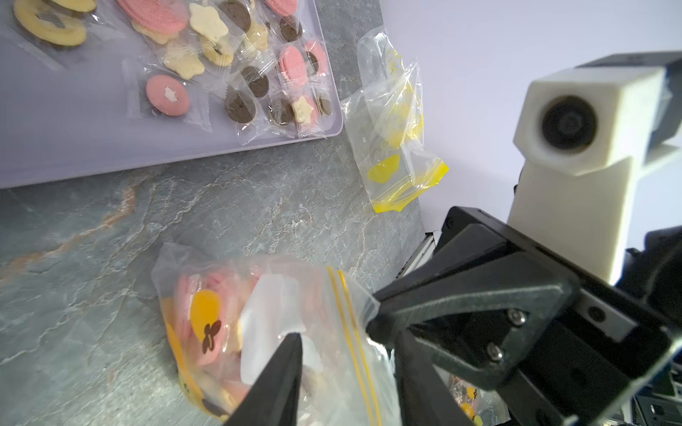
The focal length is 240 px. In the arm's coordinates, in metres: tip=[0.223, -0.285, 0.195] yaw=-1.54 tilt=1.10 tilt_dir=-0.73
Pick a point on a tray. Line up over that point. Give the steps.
Tray: at (74, 140)
Going straight down, the gripper lands at: (172, 307)
Gap right in the image ≈ -0.074 m
Gap up in the image ≈ 0.107 m
Image right, in the arm's axes = (cos(yaw), sin(yaw)) = (cos(-1.54), sin(-1.54)) = (0.031, -1.000)
Image up, in the arm's axes = (-sin(yaw), cos(yaw)) = (1.000, 0.031)
Move = gap right * image right + gap up * image up = -0.074 * (0.031, -1.000) + 0.107 * (1.000, 0.031) = (0.105, 0.077) m
New position = tip + move = (0.223, -0.285) + (0.105, 0.077) = (0.328, -0.208) m
Distance to move = sqrt(0.105^2 + 0.077^2) = 0.130 m
Already lined up (within 0.02 m)? 0.130 >= 0.02, so no
